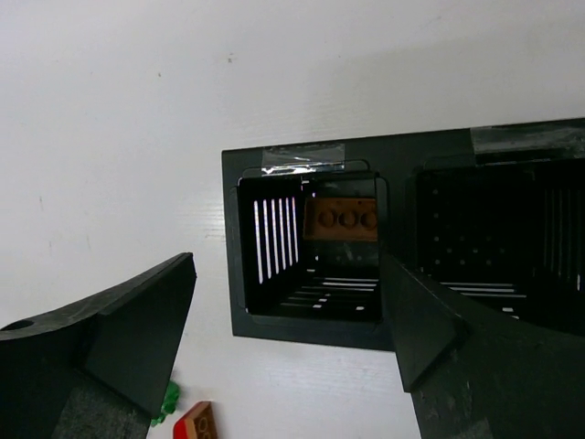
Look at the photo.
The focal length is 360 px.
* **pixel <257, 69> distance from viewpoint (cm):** 32.7
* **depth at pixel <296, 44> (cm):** 31.3
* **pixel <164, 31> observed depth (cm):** 35.7
